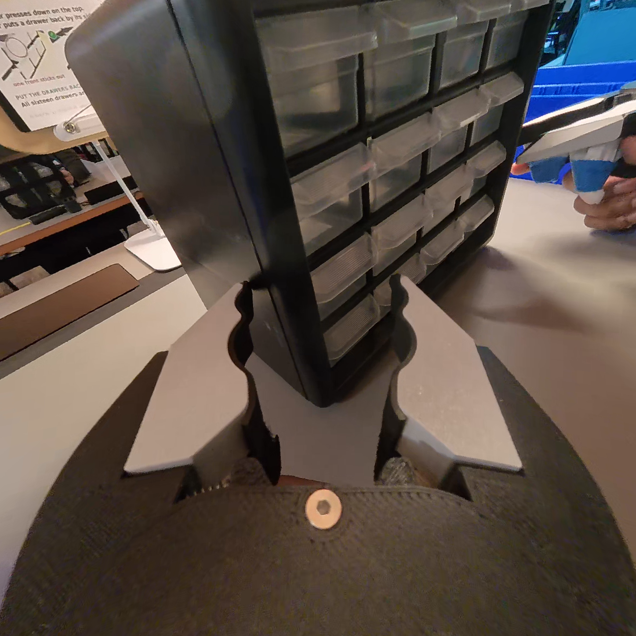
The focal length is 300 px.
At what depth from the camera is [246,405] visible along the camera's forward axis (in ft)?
0.242

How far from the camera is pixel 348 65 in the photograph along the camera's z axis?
0.110m

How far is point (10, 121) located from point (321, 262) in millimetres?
429

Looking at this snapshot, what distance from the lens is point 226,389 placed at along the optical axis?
78mm

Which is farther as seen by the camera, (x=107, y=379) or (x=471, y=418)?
(x=107, y=379)

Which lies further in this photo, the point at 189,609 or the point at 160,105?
the point at 160,105

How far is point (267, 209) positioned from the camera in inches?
4.21

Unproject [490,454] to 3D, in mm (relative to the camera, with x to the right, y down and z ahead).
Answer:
(36, 28, 63)

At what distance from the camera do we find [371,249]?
170mm

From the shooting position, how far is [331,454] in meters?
0.189

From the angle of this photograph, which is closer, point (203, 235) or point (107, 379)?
point (203, 235)

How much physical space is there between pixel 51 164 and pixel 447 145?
5.955 feet

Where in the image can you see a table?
(542, 396)

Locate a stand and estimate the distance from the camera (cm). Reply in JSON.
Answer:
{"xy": [149, 247], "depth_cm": 44.0}

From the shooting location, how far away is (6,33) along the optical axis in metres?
0.305

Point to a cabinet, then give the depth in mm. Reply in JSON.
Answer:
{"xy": [214, 171], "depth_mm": 110}

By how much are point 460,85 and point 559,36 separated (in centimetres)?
574.5

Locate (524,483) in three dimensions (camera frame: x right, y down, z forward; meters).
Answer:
(0.040, 0.032, 0.058)

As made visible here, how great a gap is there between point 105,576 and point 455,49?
23.8cm

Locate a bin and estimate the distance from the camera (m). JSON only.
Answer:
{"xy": [596, 83], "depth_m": 0.434}

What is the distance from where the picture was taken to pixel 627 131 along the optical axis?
204 millimetres
